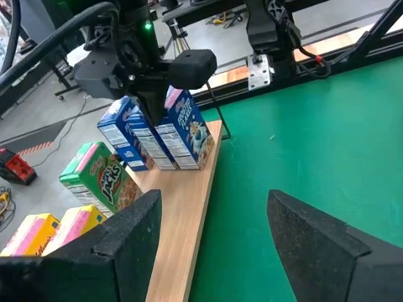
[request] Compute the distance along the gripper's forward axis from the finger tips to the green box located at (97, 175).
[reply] 0.261 m
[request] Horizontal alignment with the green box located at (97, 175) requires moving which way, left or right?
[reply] left
